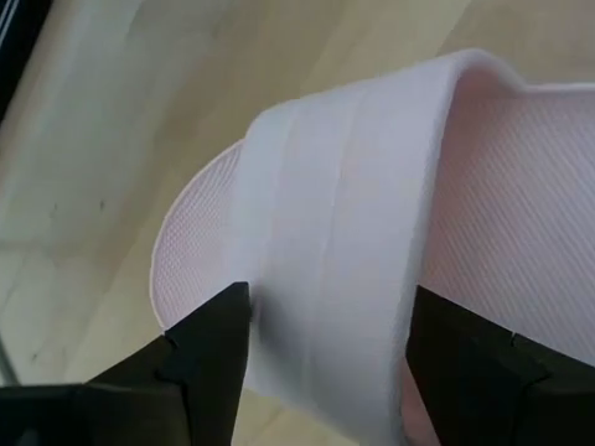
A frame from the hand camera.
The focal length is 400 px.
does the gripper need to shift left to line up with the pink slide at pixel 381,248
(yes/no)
No.

